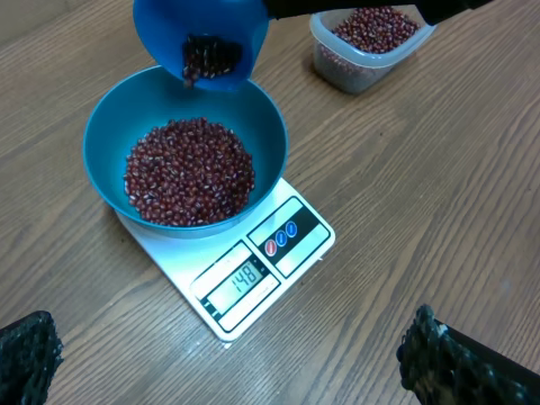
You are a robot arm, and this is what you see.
depth reading for the spot at (351, 117): 464 mm
depth diff the spot at (421, 52) - the spot at (416, 45): 95 mm
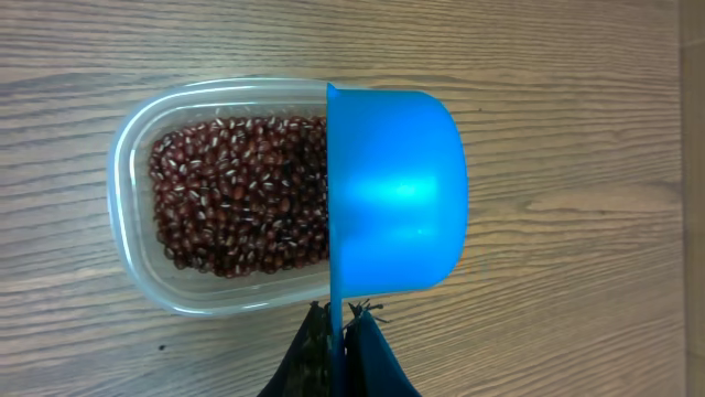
depth reading for the spot at (502, 178): 334 mm
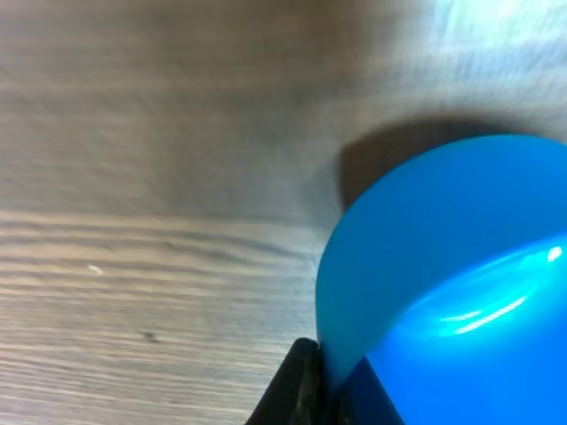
depth reading for the spot at (50, 29): 119 mm
